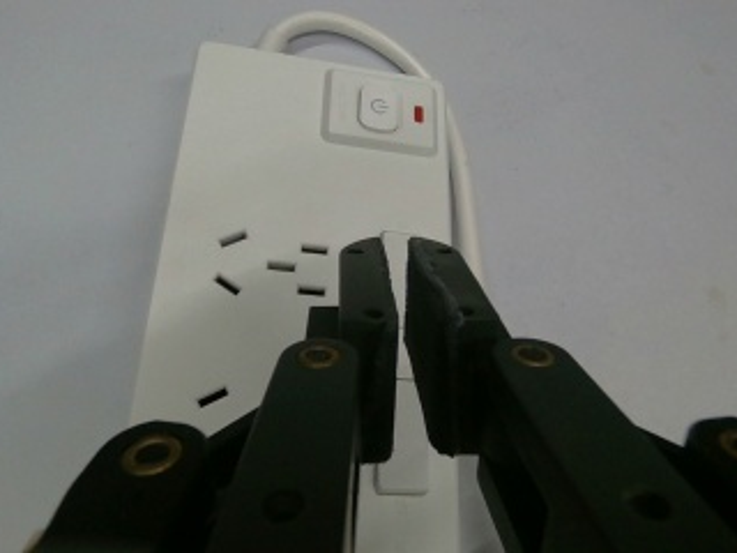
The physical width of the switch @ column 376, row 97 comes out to 1.2 centimetres.
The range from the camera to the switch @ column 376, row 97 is 16.4 centimetres.
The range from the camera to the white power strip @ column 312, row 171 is 15.4 centimetres.
